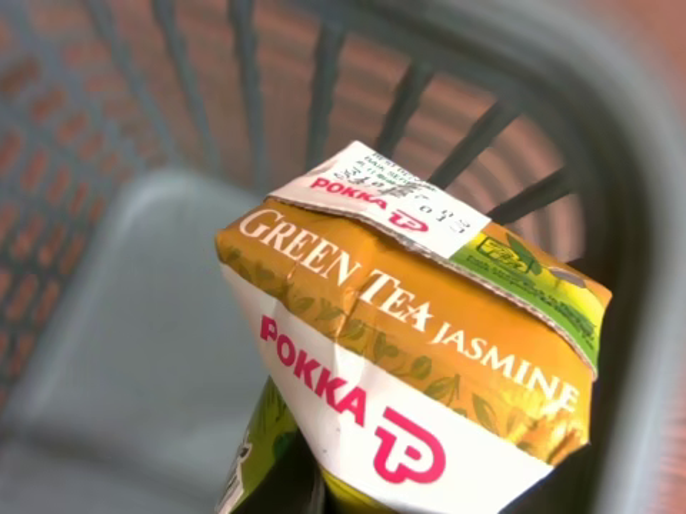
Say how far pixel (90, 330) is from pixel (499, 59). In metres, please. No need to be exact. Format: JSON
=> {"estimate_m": 0.33}
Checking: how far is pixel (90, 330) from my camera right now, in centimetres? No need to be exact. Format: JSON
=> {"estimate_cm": 35}
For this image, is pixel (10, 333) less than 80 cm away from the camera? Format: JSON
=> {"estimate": true}
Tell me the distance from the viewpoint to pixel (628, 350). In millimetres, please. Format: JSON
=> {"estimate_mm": 123}
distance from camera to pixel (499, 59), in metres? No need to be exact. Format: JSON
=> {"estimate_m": 0.15}
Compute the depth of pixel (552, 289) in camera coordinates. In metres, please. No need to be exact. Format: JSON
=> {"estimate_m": 0.08}
